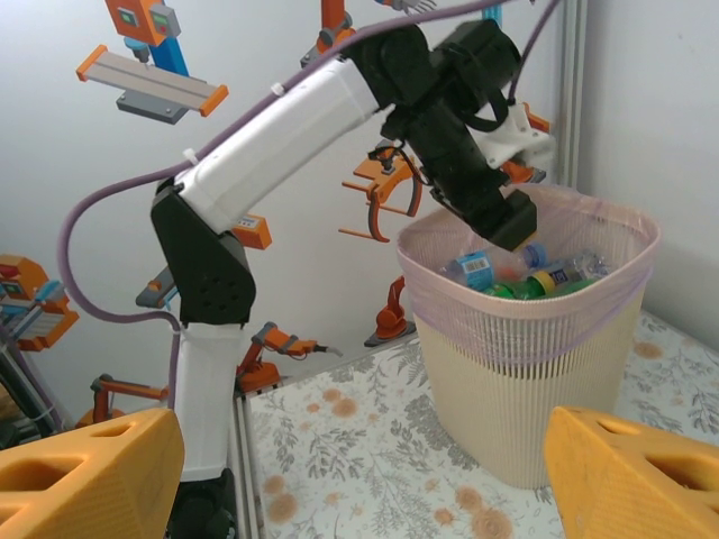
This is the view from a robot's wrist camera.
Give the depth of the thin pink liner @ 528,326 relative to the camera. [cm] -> 40.3 centimetres
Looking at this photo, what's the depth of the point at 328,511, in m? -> 0.569 metres
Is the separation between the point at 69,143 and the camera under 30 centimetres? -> No
